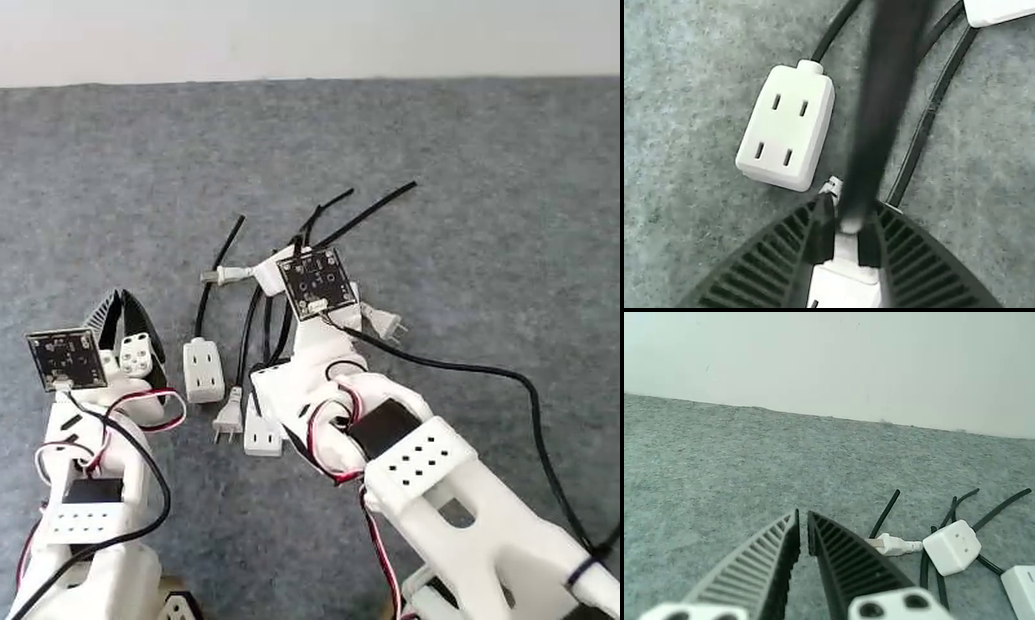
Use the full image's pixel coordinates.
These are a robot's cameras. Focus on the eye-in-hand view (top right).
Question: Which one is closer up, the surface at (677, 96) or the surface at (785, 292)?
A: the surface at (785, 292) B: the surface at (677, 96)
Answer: A

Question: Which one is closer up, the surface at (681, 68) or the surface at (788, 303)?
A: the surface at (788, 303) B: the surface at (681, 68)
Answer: A

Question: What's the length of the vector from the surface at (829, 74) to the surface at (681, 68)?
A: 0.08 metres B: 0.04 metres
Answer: A

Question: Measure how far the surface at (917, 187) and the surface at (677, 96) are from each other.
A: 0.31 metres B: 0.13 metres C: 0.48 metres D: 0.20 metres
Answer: B

